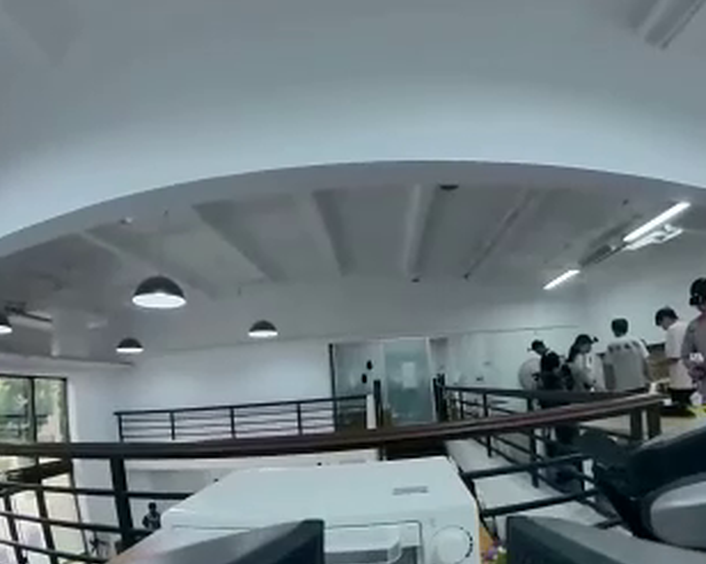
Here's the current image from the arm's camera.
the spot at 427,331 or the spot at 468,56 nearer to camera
the spot at 468,56
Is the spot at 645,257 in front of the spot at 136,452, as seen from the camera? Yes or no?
no
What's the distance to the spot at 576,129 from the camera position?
approx. 148cm
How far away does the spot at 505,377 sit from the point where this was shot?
approx. 552cm
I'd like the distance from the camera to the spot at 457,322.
approx. 583cm
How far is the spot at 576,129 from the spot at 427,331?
approx. 469cm
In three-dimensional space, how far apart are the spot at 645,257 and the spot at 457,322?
approx. 344cm
